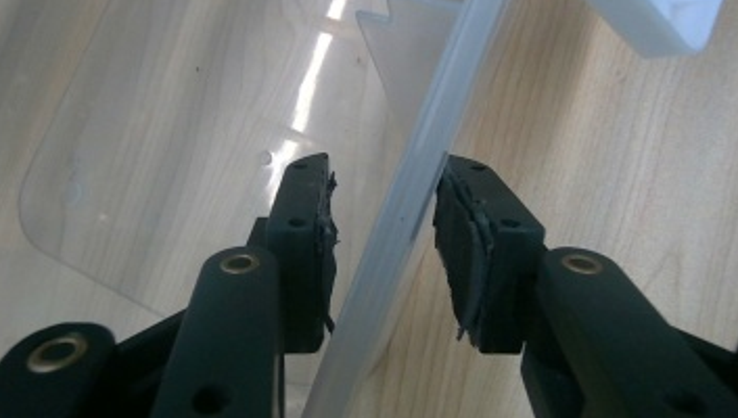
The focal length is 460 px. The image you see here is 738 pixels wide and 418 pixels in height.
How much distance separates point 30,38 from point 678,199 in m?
0.28

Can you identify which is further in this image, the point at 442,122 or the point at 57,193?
the point at 57,193

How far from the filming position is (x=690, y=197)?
149 millimetres

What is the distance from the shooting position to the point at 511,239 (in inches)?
3.10

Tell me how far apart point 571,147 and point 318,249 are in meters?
0.11

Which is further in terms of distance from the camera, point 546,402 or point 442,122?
point 442,122

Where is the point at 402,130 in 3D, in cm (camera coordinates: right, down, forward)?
(1.2, -2.9, 16.9)

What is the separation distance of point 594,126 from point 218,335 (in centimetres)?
14.5

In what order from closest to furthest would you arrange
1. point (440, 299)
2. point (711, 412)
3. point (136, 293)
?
point (711, 412), point (440, 299), point (136, 293)

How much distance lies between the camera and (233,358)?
5.7cm

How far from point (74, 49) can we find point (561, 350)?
9.18 inches

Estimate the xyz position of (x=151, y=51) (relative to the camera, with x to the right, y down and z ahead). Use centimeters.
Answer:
(-9.6, -7.0, 19.5)

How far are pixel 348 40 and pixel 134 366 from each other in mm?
148

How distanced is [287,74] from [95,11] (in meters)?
0.10

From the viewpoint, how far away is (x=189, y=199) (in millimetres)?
181

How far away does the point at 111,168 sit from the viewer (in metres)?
0.19

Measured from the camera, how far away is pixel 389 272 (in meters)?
0.09

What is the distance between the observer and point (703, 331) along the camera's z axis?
14.3 cm

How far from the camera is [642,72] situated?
15.7cm

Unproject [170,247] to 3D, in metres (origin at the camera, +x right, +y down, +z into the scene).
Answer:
(-0.080, 0.016, 0.179)

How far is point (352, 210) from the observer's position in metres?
0.17

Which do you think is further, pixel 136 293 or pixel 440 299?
pixel 136 293

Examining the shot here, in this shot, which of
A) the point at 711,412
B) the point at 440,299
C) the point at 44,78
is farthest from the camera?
the point at 44,78
